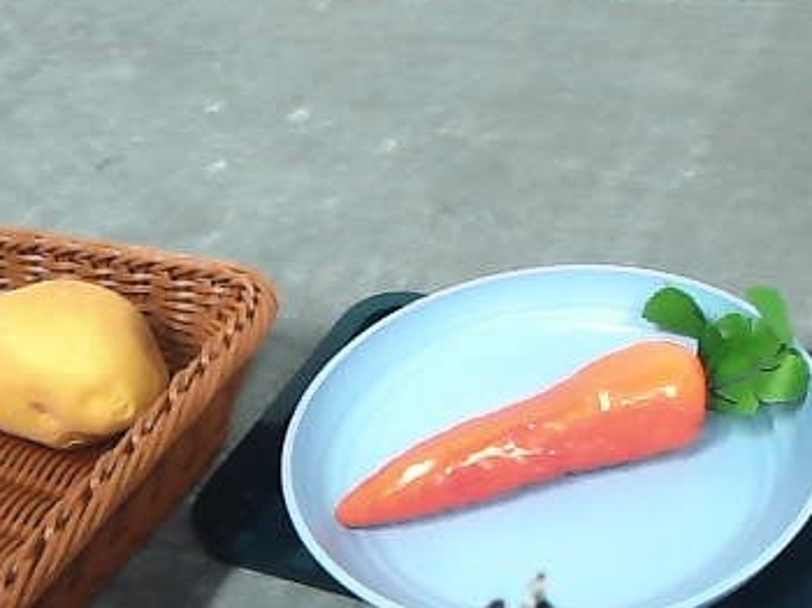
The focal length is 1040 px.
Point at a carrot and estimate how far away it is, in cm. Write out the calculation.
Pixel: (634, 404)
Edges: (364, 479), (706, 381)
Size in the image = √((706 - 364)² + (479 - 381)²) = 356 px
True size ≈ 12.6 cm
Depth = focal length × true size / size in the image = 1040 × 12.6 / 356 = 36.8 cm
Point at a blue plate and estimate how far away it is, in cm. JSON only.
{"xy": [641, 544], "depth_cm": 36.0}
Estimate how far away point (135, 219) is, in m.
0.59
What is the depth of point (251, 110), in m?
0.68
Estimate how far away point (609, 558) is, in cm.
35.7
